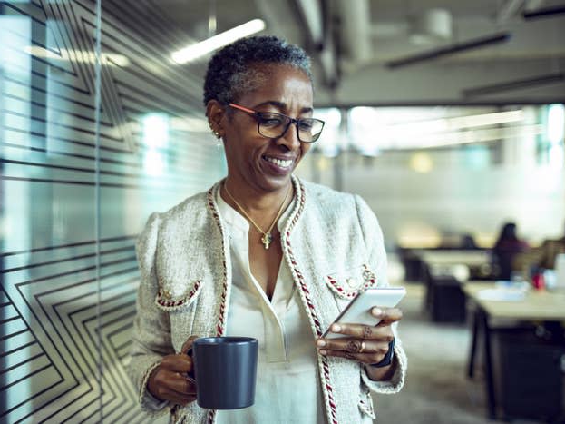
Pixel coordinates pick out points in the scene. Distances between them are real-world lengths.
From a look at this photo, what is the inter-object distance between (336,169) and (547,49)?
3.96 m

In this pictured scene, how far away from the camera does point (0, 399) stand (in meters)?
1.25

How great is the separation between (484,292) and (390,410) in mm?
1154

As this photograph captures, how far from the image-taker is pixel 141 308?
53.4 inches

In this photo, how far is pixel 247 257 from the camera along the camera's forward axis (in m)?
1.33

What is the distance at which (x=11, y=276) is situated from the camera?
4.33 feet

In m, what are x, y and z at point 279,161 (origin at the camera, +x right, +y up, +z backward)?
(-0.01, 0.10, -1.28)

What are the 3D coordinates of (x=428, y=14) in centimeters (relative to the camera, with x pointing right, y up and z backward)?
(164, 223, -725)

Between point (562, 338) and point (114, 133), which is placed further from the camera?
point (562, 338)

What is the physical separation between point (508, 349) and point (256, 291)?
3.71 meters

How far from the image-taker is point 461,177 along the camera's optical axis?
1142 centimetres

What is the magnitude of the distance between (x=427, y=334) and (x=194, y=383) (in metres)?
6.75

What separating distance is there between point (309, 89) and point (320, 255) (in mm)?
342

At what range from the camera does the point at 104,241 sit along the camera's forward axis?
2.05m

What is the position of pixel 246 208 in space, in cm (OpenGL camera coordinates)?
(-8, 1, -139)

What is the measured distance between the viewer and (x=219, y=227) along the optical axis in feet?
4.46

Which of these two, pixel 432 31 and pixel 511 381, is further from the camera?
pixel 432 31

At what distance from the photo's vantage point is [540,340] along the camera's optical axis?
4.64 metres

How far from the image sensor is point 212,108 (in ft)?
4.59

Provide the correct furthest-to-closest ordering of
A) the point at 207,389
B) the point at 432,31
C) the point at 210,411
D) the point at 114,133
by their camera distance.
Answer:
1. the point at 432,31
2. the point at 114,133
3. the point at 210,411
4. the point at 207,389

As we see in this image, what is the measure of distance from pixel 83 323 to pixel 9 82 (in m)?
0.74

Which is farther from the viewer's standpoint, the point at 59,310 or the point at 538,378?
the point at 538,378

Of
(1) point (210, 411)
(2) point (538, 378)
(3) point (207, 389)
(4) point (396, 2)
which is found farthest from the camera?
(4) point (396, 2)
